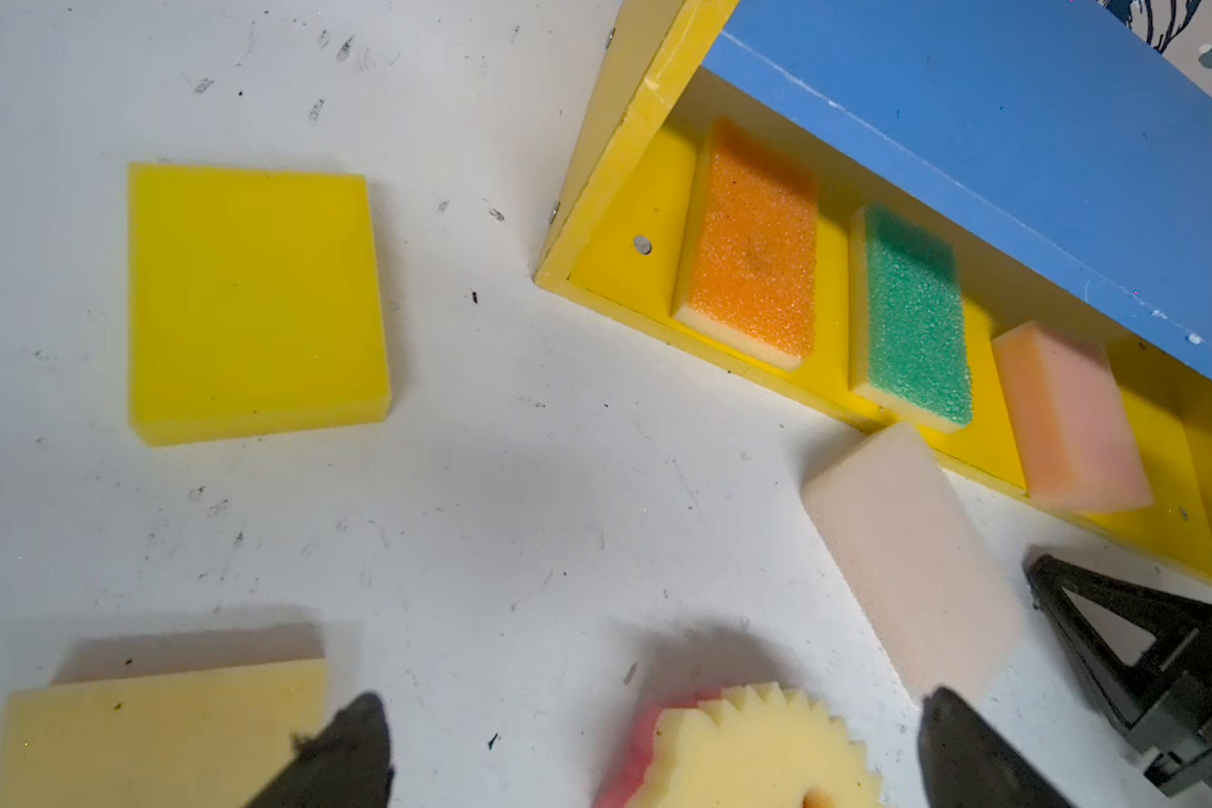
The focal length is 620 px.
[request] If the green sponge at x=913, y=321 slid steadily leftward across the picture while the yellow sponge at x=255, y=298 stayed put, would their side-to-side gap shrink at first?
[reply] yes
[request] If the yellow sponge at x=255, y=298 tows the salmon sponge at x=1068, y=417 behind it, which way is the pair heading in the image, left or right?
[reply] left
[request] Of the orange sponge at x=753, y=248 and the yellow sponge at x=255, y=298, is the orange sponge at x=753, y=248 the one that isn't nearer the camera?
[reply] yes
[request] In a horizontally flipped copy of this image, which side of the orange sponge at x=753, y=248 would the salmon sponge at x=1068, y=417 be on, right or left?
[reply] left
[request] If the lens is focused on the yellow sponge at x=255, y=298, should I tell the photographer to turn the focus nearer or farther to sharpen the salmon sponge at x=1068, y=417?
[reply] farther
